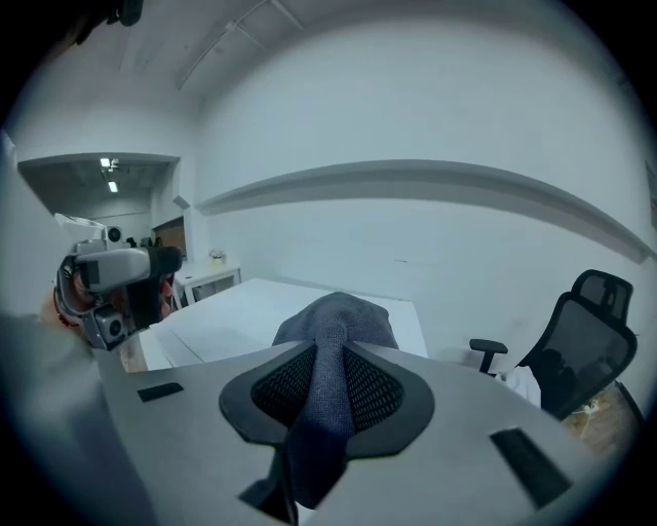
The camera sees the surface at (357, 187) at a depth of 85.3 centimeters.
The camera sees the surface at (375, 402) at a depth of 6.1 centimeters.
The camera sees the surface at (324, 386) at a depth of 8.3 centimeters.
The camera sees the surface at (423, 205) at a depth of 71.6 centimeters.
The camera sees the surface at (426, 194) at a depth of 69.6 centimeters.
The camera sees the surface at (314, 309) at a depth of 12.7 centimeters.
